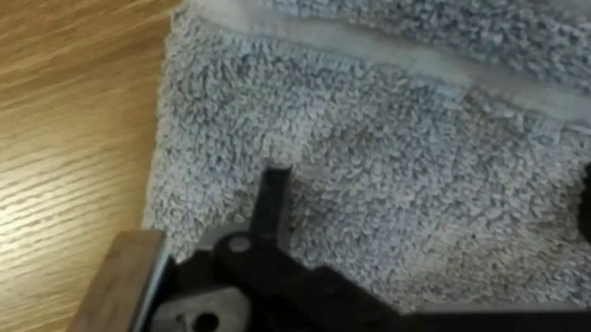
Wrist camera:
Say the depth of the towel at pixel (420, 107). 14.6 cm
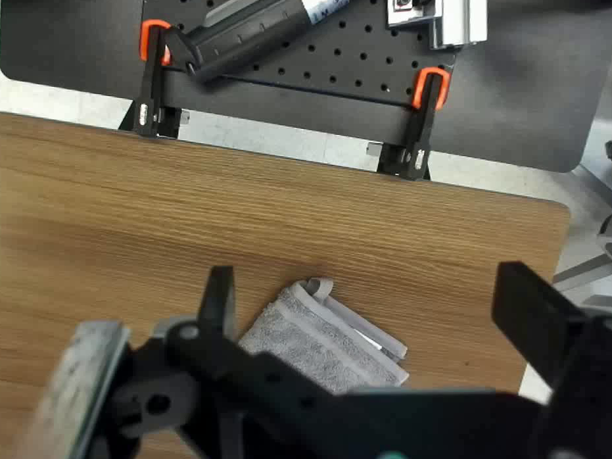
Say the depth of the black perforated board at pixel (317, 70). 48.6 cm
